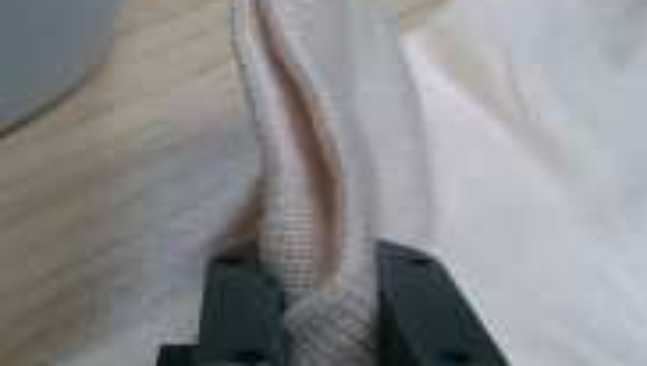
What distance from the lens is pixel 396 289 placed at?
8.9 cm

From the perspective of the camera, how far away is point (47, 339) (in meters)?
0.12

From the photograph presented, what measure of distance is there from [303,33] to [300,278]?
1.27 inches

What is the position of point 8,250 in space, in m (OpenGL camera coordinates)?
(-0.053, -0.011, -0.125)

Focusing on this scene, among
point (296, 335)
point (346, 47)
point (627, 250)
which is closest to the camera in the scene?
point (296, 335)

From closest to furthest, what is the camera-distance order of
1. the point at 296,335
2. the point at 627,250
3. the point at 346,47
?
1. the point at 296,335
2. the point at 346,47
3. the point at 627,250

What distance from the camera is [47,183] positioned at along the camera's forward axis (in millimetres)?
134

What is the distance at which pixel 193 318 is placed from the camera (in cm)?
12.7

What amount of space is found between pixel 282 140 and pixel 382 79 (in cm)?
2.7

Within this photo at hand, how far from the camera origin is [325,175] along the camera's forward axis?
0.10 meters

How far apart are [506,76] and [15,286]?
0.312ft

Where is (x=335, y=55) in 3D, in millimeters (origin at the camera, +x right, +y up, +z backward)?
(1, 17, -110)

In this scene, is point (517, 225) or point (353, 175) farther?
point (517, 225)

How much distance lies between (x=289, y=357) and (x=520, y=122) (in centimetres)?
7.4

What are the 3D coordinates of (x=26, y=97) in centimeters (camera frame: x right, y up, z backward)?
(-5.2, 1.5, -13.2)

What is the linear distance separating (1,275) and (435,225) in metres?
0.07

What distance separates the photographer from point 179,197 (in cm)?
13.9

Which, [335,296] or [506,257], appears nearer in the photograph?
[335,296]

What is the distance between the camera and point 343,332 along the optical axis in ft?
0.30

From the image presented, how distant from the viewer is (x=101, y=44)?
141 mm

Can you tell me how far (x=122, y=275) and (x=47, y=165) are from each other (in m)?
0.03

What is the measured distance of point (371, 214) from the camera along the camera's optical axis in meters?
0.10
